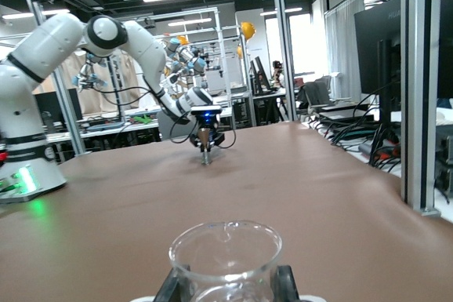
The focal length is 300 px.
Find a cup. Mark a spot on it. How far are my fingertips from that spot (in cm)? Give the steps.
Where the fingertips would meet: at (232, 278), depth ≈ 16.4 cm
Cup: at (223, 263), depth ≈ 16.7 cm
Ahead = object depth - fingertip depth = 16.7 - 16.4 = 0.3 cm
Right of the fingertips ≈ -0.5 cm
Down from the fingertips ≈ -0.7 cm
Straight-line distance = √(ahead² + right² + down²) = √(0.3² + (-0.5)² + (-0.7)²) = 0.9 cm
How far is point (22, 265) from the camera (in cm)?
54.7
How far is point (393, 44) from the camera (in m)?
0.999
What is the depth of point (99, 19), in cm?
95.7
